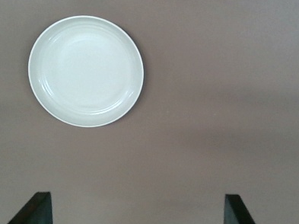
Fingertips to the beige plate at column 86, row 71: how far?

Right now, the beige plate at column 86, row 71 is 16 inches from the gripper tips.

